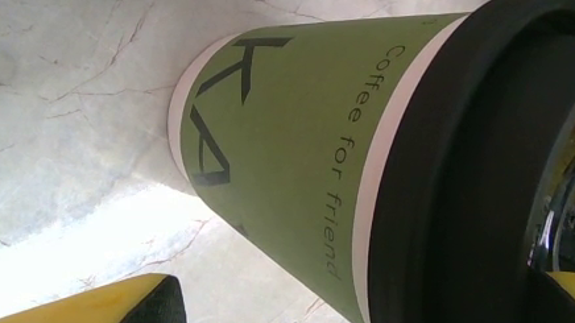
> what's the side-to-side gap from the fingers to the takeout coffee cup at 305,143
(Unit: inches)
Left: 0.4 in.
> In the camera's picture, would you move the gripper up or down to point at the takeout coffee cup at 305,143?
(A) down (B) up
B
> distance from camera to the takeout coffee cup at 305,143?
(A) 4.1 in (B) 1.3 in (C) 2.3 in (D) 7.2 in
A
